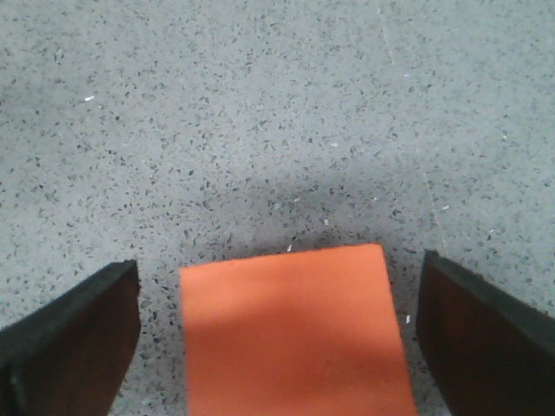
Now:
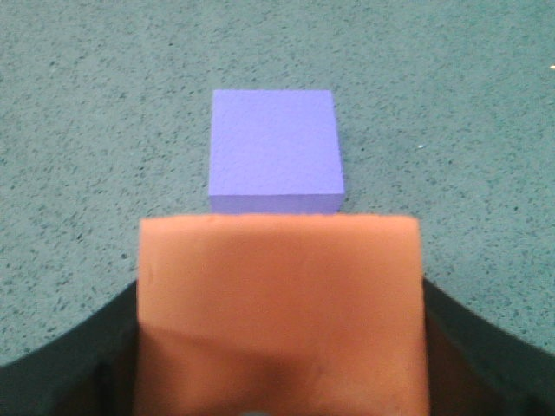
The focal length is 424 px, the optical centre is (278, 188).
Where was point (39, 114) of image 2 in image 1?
out of view
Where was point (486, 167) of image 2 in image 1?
[166, 119]
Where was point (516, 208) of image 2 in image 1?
[192, 172]
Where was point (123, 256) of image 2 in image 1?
out of view
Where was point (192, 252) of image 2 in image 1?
moved
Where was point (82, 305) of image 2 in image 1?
out of view
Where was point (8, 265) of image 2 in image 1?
out of view
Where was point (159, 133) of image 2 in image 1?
out of view
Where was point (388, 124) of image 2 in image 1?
[44, 70]
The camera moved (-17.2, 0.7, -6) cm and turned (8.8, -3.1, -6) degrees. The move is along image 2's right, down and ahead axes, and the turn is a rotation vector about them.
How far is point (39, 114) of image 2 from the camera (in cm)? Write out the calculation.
In image 1: out of view, so can't triangulate
Depth ≈ 27.6 cm
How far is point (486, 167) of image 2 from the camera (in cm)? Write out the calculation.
In image 1: (166, 119)
Lens distortion: small
With the camera's turn undone = (166, 119) rotated by (-8.8, 3.1, 6) degrees = (196, 175)
Parallax in x = 196 - 486 = -290 px
Pixels from centre = 196 - 278 = -82 px
Depth = (focal length · move right - pixels from centre · move ahead) / parallax = (424 · (-17.2) - (-82) · (-6)) / (-290) = (-7292.8 - 492) / (-290) = -7784.8 / (-290) = 26.8 cm
